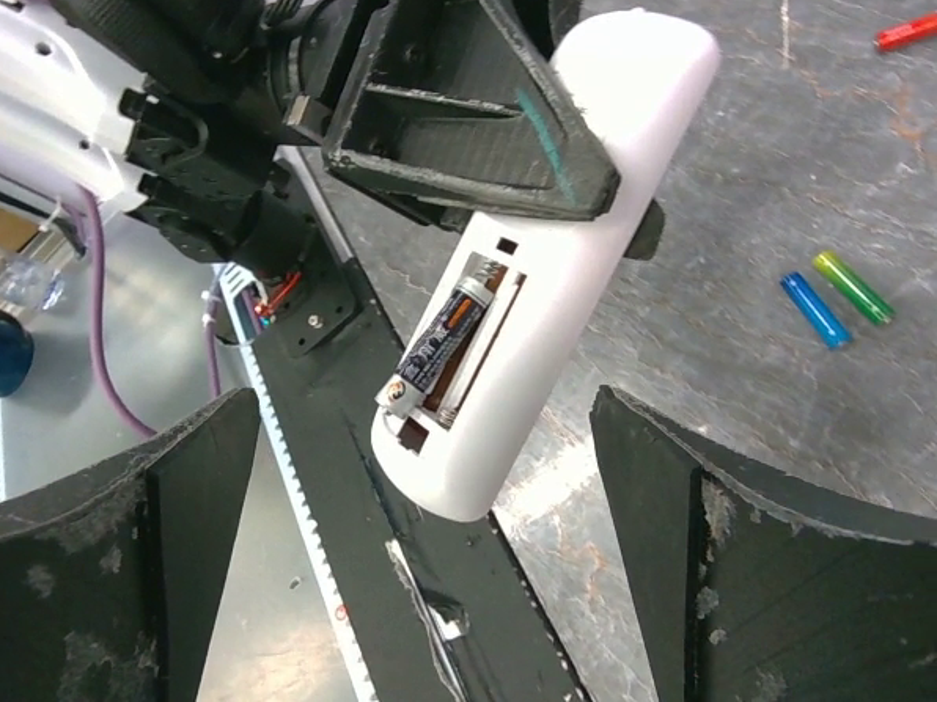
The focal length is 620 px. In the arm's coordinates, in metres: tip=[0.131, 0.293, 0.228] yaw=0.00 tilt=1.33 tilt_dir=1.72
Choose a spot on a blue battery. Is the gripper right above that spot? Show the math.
Blue battery: pixel (799, 289)
Going straight down, the gripper lands at: (451, 414)
Offset right in the picture ≈ 0.097 m
Offset up in the picture ≈ 0.093 m
Picture right, in the arm's axes = (cos(yaw), sin(yaw)) = (cos(0.00), sin(0.00)) = (1.000, 0.000)
Picture up, in the arm's axes = (-sin(yaw), cos(yaw)) = (0.000, 1.000)
Move = offset right × picture right + offset up × picture up = 0.097 × (1.000, 0.000) + 0.093 × (0.000, 1.000) = (0.097, 0.093) m
Target = tip + move = (0.131, 0.293) + (0.097, 0.093) = (0.228, 0.386) m
Distance to move = √(0.097² + 0.093²) = 0.134 m
Lined up (within 0.02 m)? 0.134 ≥ 0.02, so no
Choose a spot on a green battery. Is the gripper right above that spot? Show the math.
Green battery: pixel (827, 263)
Going straight down, the gripper lands at: (451, 414)
Offset right in the picture ≈ 0.111 m
Offset up in the picture ≈ 0.103 m
Picture right, in the arm's axes = (cos(yaw), sin(yaw)) = (cos(0.00), sin(0.00)) = (1.000, 0.000)
Picture up, in the arm's axes = (-sin(yaw), cos(yaw)) = (0.000, 1.000)
Move = offset right × picture right + offset up × picture up = 0.111 × (1.000, 0.000) + 0.103 × (0.000, 1.000) = (0.111, 0.103) m
Target = tip + move = (0.131, 0.293) + (0.111, 0.103) = (0.242, 0.396) m
Distance to move = √(0.111² + 0.103²) = 0.151 m
Lined up (within 0.02 m)? 0.151 ≥ 0.02, so no
